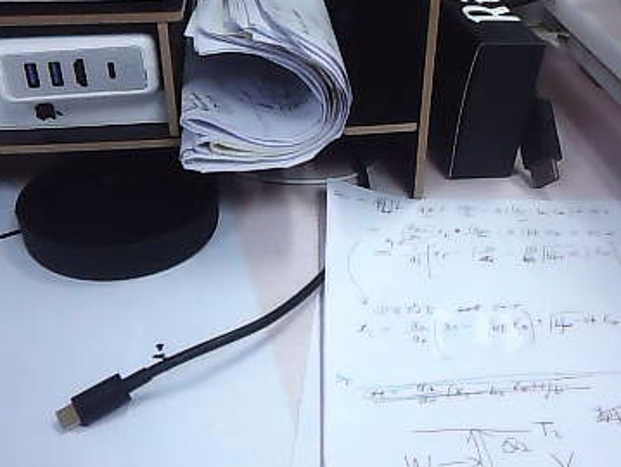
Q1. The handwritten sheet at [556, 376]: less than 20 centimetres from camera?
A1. no

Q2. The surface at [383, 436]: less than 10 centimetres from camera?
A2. no

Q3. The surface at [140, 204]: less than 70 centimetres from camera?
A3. yes

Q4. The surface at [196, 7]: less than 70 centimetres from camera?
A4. yes

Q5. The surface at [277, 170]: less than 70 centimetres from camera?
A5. yes

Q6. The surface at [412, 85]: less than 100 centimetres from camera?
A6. yes

